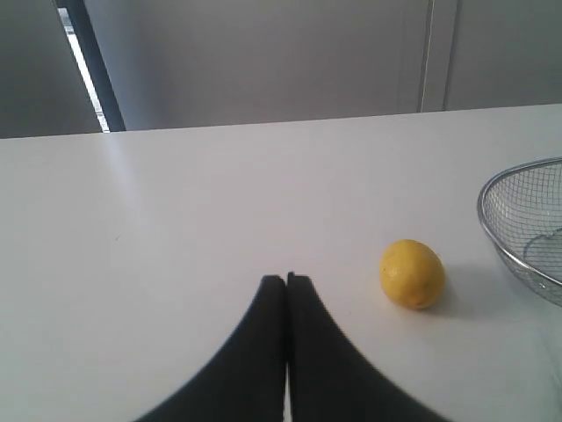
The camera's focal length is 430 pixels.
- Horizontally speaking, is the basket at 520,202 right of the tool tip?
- yes
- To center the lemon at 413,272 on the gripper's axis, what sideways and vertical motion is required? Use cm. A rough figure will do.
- 11cm to the right and 12cm down
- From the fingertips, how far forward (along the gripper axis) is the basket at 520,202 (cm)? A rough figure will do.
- 33cm
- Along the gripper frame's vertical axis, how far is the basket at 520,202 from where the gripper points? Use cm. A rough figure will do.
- 10cm down
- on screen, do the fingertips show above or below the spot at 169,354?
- above
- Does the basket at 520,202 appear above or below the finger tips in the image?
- above
